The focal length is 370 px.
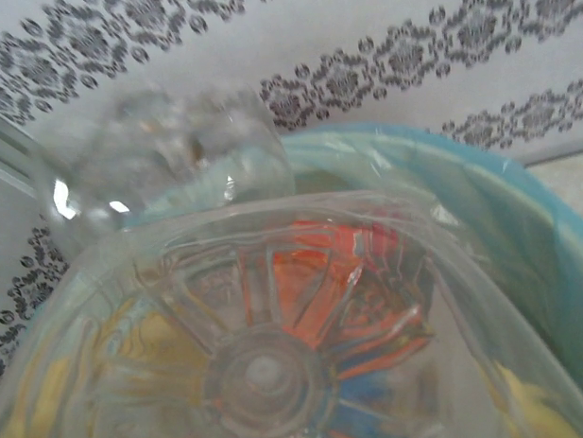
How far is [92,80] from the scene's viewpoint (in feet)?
1.096

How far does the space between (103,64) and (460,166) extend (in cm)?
31.0

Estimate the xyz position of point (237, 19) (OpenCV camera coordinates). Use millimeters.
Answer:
(-43, -161, 298)

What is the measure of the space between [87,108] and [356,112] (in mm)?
269

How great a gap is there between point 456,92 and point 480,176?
262 mm

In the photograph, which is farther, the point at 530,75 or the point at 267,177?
the point at 530,75

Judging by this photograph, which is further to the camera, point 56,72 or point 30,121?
point 30,121

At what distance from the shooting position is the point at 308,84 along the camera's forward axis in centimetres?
35.3

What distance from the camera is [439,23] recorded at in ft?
1.019

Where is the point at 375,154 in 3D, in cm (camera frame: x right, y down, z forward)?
(4.2, -3.2, 18.5)

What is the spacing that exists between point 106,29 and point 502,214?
1.036 ft

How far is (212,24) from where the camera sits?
299mm

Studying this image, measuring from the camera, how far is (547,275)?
0.462 feet

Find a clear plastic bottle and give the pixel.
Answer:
(272, 350)

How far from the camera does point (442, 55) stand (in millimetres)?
335

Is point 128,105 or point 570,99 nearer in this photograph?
point 128,105

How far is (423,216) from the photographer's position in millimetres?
193

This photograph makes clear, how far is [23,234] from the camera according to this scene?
383 millimetres
